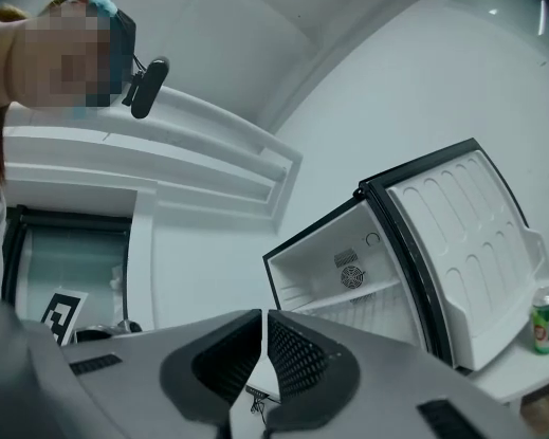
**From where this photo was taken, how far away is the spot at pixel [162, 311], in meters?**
0.572 m.

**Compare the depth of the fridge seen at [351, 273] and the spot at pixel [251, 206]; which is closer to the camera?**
The fridge seen at [351, 273].

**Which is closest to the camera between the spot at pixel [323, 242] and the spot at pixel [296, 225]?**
The spot at pixel [323, 242].

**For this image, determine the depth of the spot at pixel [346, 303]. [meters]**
0.520 m.

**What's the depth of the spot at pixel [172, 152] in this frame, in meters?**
1.000 m.

